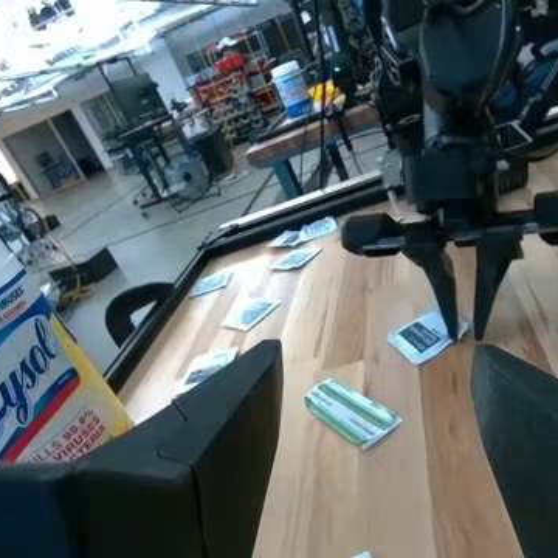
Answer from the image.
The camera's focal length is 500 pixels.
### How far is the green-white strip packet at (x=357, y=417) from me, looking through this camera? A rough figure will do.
~36 centimeters

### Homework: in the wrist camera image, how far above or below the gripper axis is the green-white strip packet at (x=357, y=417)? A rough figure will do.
16 centimeters down

